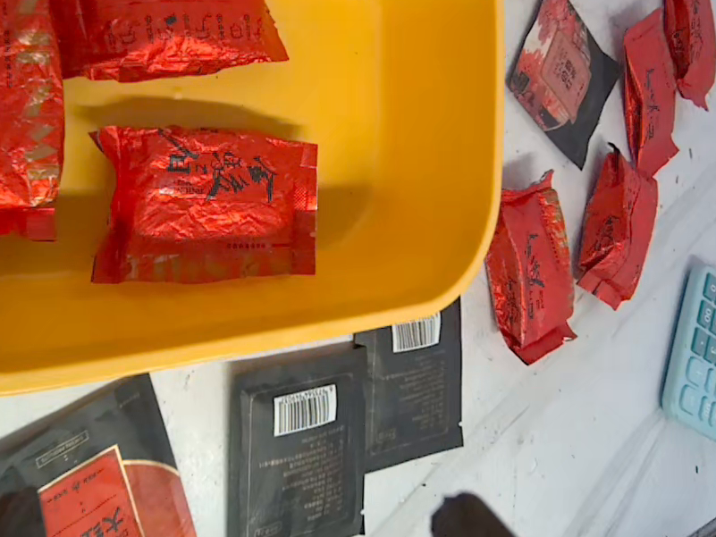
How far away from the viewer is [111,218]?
0.203 m

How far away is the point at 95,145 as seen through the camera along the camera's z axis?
0.196 m

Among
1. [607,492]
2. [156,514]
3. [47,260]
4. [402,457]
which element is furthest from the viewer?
[607,492]

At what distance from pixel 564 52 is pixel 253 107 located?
0.239m

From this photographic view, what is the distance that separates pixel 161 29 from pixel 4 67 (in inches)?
2.14

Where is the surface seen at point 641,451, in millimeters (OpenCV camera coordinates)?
(209, 126, 533)

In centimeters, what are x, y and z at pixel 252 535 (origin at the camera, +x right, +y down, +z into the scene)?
(-5.0, 11.1, 28.3)

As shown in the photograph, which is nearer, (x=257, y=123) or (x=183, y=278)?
(x=183, y=278)

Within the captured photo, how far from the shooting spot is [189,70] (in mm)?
214

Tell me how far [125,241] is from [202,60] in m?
0.070

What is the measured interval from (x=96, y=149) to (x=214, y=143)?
4.4 cm

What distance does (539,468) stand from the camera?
43.9 cm

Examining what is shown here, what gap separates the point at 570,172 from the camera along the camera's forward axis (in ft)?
1.415

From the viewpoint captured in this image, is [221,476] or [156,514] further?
[221,476]

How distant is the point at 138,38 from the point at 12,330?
99 mm

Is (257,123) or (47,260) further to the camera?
(257,123)

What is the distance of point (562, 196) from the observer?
0.429 m

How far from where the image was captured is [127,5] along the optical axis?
19.1 centimetres

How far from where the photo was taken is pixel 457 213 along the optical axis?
0.912 feet

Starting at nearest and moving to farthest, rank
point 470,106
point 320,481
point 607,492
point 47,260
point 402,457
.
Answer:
point 47,260
point 470,106
point 320,481
point 402,457
point 607,492

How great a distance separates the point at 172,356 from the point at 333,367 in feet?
0.443

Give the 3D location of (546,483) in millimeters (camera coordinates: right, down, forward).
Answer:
(117, 128, 447)

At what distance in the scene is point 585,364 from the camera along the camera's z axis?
467 mm
